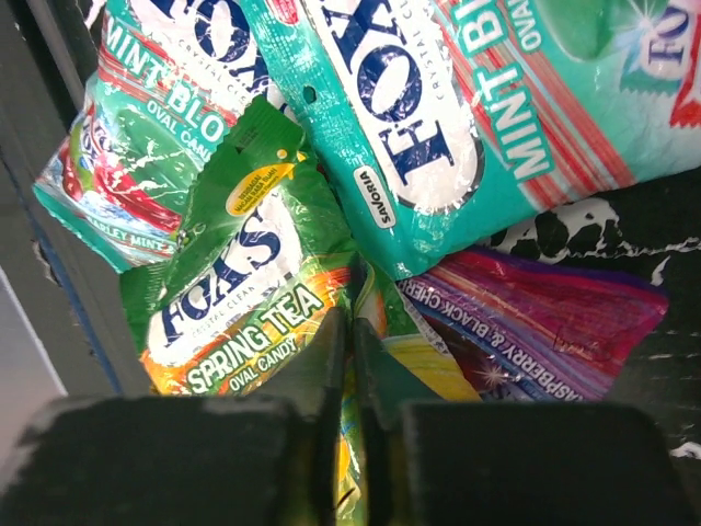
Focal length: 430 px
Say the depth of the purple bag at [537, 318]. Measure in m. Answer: 0.140 m.
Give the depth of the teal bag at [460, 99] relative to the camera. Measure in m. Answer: 0.118 m.
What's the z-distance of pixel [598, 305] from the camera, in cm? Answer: 13.5 cm.
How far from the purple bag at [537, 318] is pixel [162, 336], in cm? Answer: 14.7 cm.
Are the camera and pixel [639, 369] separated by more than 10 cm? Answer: Yes.
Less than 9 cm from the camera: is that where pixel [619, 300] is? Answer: No.
